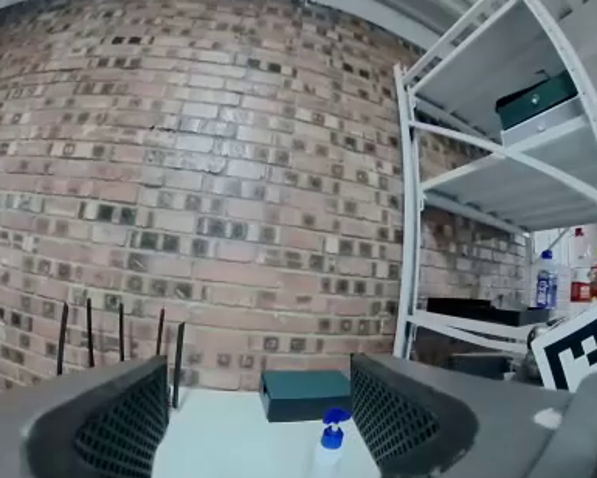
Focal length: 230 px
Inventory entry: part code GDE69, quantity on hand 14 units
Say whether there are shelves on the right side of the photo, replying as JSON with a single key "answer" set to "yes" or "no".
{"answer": "yes"}
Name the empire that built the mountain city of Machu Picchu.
Machu Picchu was built by the Inca Empire.
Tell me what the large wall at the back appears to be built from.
The wall appears to be made of brick.
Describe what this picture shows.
A gripper's two dark, mesh-patterned fingers reach over a white surface holding a dark green box and a blue-topped spray bottle, with a brick wall behind and white shelves on the right.
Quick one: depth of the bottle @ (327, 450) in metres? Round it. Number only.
0.25
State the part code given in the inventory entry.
The part code is GDE69.
